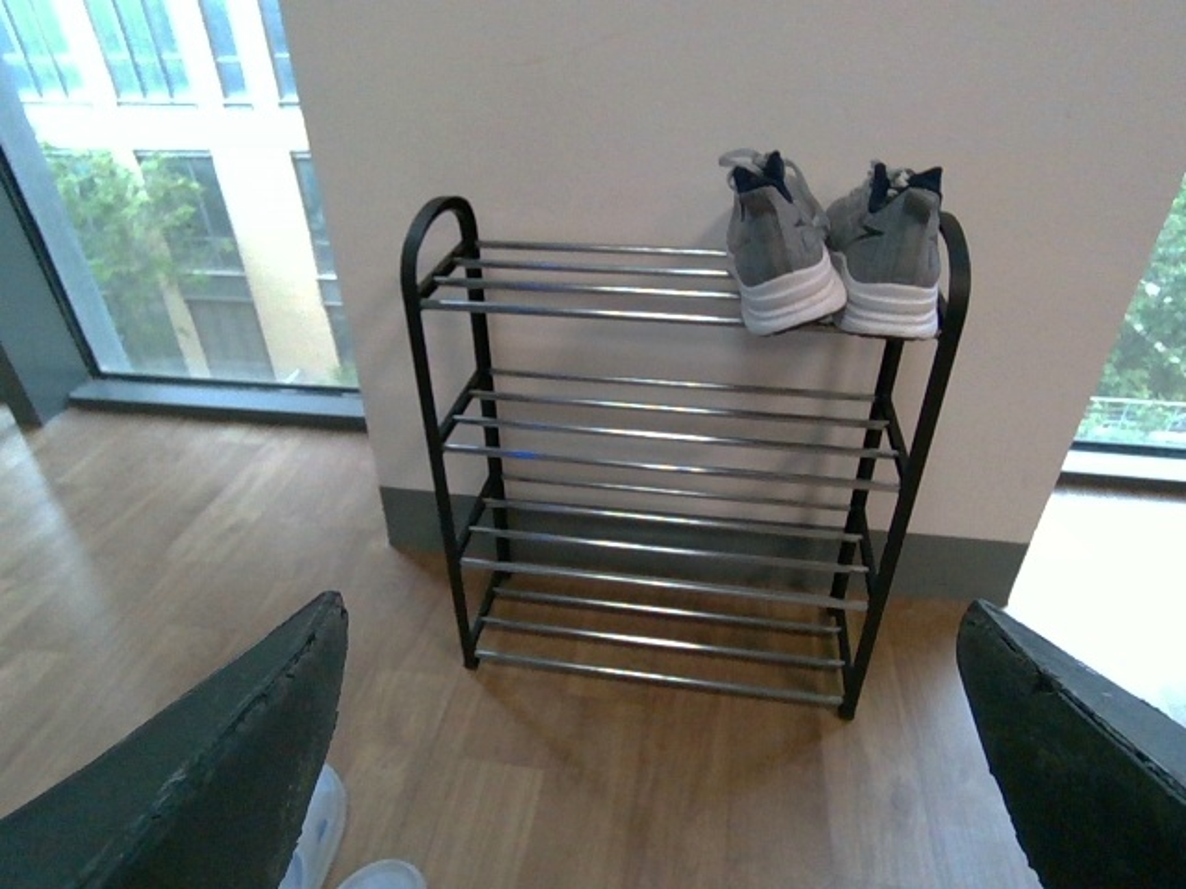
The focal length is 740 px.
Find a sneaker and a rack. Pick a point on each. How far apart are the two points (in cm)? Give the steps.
Sneaker: at (788, 282), depth ≈ 54.7 cm
Rack: at (760, 612), depth ≈ 97.8 cm
Difference in the image plane ≈ 34.7 cm
Depth difference = 97.8 − 54.7 = 43.1 cm
Total distance = √(difference in the image plane² + depth difference²) = √(34.7² + 43.1²) = 55.3 cm
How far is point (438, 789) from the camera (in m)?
0.810
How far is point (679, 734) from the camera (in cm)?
86.0
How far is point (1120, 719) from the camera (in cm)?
7.5
